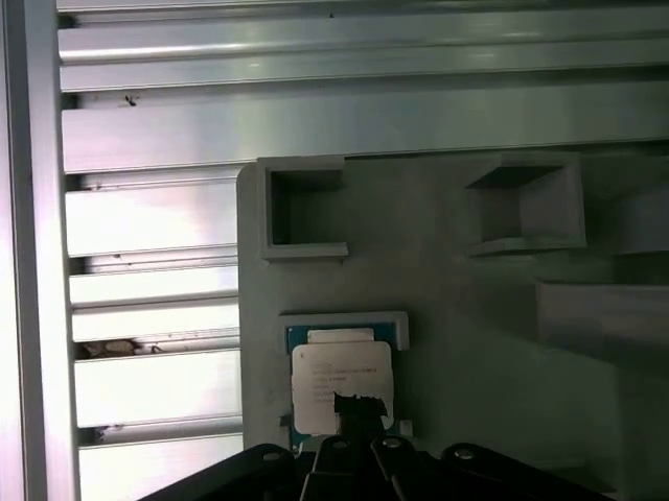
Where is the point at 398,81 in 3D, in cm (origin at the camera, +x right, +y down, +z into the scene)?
(3.3, -8.7, 20.6)

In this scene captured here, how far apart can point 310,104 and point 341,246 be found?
0.085 meters

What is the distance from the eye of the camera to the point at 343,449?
116 millimetres

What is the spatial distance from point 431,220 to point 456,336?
56 millimetres

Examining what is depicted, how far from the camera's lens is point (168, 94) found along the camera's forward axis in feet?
0.657

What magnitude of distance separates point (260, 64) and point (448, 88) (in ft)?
0.309

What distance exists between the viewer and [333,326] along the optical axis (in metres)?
0.180

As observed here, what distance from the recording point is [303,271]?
0.191 metres

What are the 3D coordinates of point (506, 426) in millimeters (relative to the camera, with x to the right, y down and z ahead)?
(82, 80, 194)

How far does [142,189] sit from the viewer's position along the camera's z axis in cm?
19.6

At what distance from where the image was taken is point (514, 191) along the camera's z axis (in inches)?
7.75

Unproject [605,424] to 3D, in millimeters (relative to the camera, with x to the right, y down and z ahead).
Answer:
(131, 81, 197)

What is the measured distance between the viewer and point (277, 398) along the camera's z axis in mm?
187

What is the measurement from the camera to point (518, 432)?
0.194m

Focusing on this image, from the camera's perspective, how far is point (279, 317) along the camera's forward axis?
0.591 feet

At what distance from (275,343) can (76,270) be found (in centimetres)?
10.2

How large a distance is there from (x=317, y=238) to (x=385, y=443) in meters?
0.098

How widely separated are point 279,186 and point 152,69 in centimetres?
9.4
